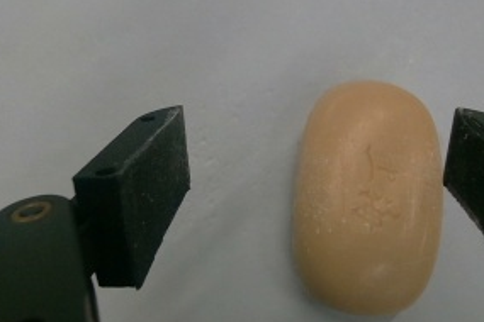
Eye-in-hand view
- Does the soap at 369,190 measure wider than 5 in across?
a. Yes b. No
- b
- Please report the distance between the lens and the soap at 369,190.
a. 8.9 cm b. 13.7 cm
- b
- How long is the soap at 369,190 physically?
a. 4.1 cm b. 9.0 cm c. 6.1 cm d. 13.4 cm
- b
